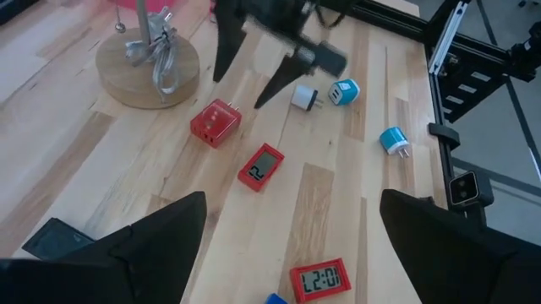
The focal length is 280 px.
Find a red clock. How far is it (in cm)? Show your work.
Location: (319, 279)
Endpoints: (293, 286), (346, 272)
Span in the image = √((346 − 293)² + (286 − 272)²) = 55 px
Actual span ≈ 6.4 cm
Depth = focal length × actual span ÷ span in the image = 280 × 6.4 ÷ 55 = 32.6 cm
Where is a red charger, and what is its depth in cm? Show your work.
Location: (216, 122)
Endpoints: (200, 137), (232, 107)
Span in the image = √((232 − 200)² + (137 − 107)²) = 44 px
Actual span ≈ 6.2 cm
Depth = focal length × actual span ÷ span in the image = 280 × 6.2 ÷ 44 = 39.5 cm
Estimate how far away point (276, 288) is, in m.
0.305
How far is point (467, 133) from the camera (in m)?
1.883
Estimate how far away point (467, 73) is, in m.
0.696
